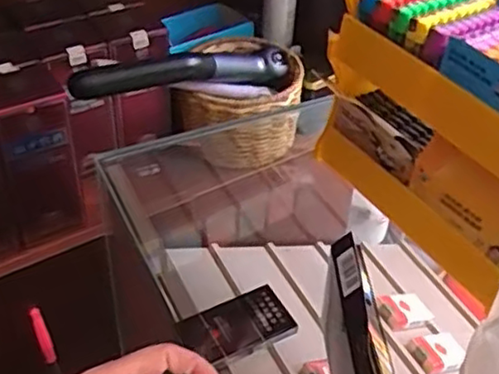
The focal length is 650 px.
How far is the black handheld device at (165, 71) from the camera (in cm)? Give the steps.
Edges: (67, 79), (289, 65)
Physical size ≈ 32.6 cm
Apparent size = √((289 - 67)² + (79 - 65)²) = 222 px
Depth = focal length × physical size / apparent size = 650 × 32.6 / 222 = 95.5 cm
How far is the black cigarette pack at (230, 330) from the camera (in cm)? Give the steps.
Edges: (184, 346), (283, 304)
Physical size ≈ 9.8 cm
Apparent size = √((283 - 184)² + (346 - 304)²) = 108 px
Depth = focal length × physical size / apparent size = 650 × 9.8 / 108 = 59.0 cm
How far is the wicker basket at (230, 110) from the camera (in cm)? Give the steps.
Edges: (238, 40), (238, 171)
Physical size ≈ 21.6 cm
Apparent size = 171 - 40 = 131 px
Depth = focal length × physical size / apparent size = 650 × 21.6 / 131 = 107.2 cm
